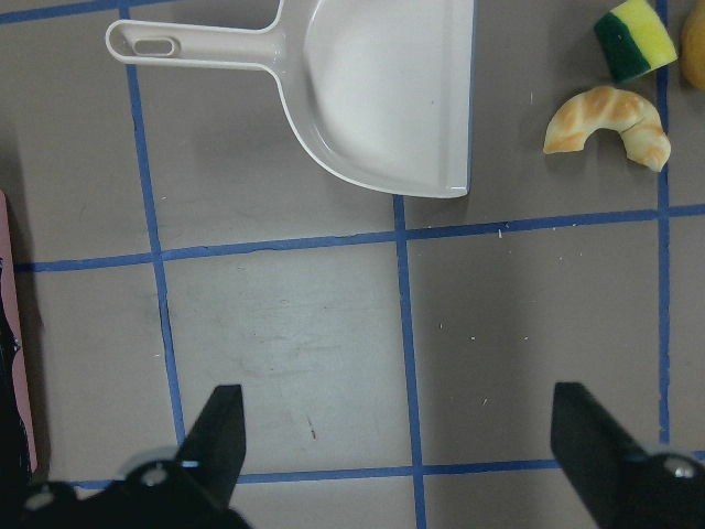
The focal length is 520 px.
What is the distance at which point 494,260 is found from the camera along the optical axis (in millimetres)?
482

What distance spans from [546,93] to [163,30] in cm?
32.3

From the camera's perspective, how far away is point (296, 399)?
1.687 feet

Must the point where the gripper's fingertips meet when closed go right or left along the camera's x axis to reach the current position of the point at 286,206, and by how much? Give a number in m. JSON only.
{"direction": "left", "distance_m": 0.082}

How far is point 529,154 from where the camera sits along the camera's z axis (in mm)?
467

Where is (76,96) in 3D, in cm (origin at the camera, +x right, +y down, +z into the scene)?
(-26.9, -15.7, 48.4)

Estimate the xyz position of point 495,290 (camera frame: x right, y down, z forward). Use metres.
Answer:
(0.126, 0.026, 0.486)

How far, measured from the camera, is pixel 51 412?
53.4 cm

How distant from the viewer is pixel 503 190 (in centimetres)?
47.3

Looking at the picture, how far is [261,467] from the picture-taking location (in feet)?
1.731

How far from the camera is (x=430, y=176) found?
0.474 meters

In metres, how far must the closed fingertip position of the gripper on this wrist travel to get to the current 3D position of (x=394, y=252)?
0.332

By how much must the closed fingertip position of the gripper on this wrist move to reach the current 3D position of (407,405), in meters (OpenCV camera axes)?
(0.033, 0.101, 0.349)

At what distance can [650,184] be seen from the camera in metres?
0.464

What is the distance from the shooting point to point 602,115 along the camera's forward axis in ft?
1.421

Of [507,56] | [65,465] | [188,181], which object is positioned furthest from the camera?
[65,465]

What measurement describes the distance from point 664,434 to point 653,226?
0.666 ft

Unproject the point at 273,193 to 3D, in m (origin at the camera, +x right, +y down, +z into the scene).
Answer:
(-0.083, -0.066, 0.486)

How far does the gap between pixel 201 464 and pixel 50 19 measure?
0.523 meters

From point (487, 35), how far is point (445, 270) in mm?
213

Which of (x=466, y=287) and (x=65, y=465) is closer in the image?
(x=466, y=287)

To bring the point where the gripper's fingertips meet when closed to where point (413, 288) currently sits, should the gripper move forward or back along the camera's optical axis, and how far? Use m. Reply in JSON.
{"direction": "forward", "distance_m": 0.332}

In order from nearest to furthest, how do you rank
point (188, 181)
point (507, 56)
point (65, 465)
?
point (507, 56)
point (188, 181)
point (65, 465)

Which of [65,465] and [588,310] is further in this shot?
[65,465]

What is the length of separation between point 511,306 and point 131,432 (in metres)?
0.404

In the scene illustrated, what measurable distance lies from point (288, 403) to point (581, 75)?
412mm

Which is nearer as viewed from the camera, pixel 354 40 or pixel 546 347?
pixel 354 40
